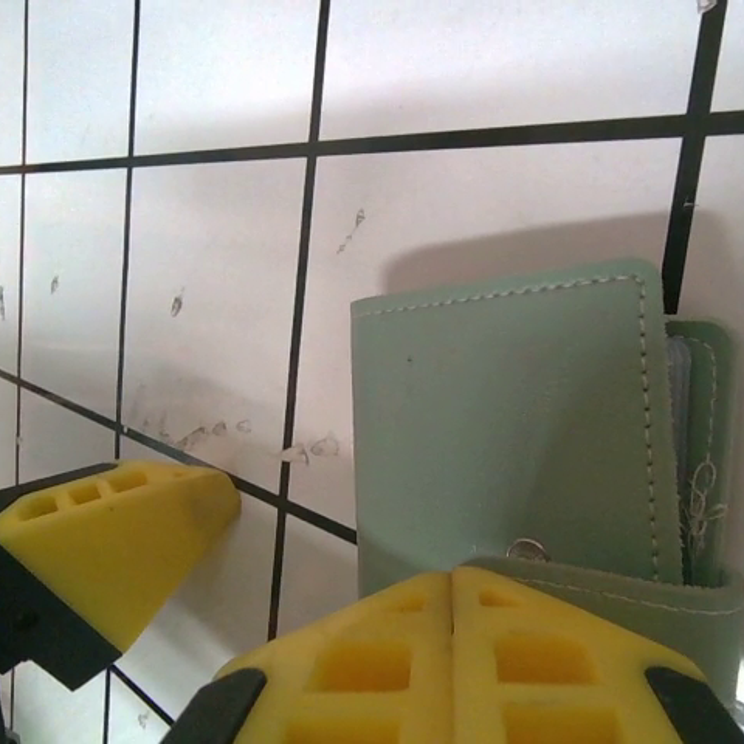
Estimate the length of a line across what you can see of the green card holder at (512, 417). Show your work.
Real size ≈ 7.3 cm
Opposite edges: (357, 489), (724, 478)
Apparent size = √((724 - 357)² + (489 - 478)²) = 367 px
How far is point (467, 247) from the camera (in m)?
0.14
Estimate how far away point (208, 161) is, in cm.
19.3
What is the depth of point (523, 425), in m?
0.11
